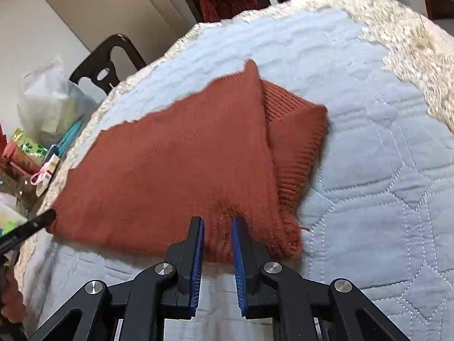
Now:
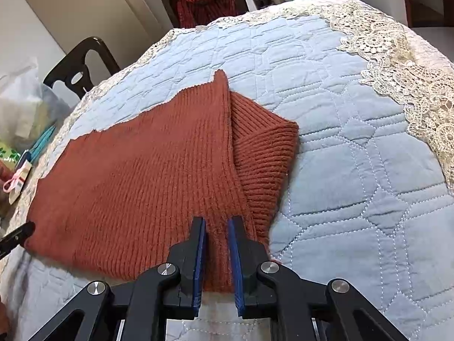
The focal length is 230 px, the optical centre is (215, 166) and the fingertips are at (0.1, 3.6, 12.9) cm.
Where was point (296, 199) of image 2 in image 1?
[327, 176]
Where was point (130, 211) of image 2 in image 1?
[168, 193]
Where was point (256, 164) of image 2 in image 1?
[288, 144]
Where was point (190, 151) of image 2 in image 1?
[225, 134]
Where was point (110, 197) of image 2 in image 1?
[144, 181]
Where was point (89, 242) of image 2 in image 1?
[124, 224]
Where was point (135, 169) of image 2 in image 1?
[170, 154]
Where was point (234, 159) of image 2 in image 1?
[267, 140]
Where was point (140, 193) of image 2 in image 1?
[178, 175]
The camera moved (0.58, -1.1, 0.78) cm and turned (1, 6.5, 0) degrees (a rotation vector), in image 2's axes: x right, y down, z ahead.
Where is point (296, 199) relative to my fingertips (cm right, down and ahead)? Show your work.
In image 1: (327, 176)
Lens distortion: large, but it has little effect on this depth
With the camera's turn undone = (327, 176) rotated by (-1, -6.5, 0) degrees = (296, 179)
Shift in y = 179 - 199 = -20 px
Pixels from centre = 179 - 166 = 13 px
Depth = (focal length * move down - pixels from centre * move ahead) / shift = (230 * (-1.1) - 13 * 0.78) / (-20) = (-253 - 10.14) / (-20) = -263.14 / (-20) = 13.2 cm
Right of the camera ≈ 4.9 cm
Down from the camera ≈ 2.0 cm
From the fingertips = (right, down, depth) - fingertips = (4.9, 2.0, 13.2) - (0.1, 3.6, 12.9) = (4.8, -1.6, 0.3) cm
If I closed now, would that point be between the fingertips? maybe
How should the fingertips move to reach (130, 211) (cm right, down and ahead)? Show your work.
In image 1: (168, 193)
Lens distortion: too large to triangulate
Depth ≈ 15.9 cm
Right of the camera ≈ -6.2 cm
Down from the camera ≈ 3.3 cm
From the fingertips = (right, down, depth) - fingertips = (-6.2, 3.3, 15.9) - (0.1, 3.6, 12.9) = (-6.3, -0.3, 3.0) cm
If I closed now, would that point be between the fingertips? no
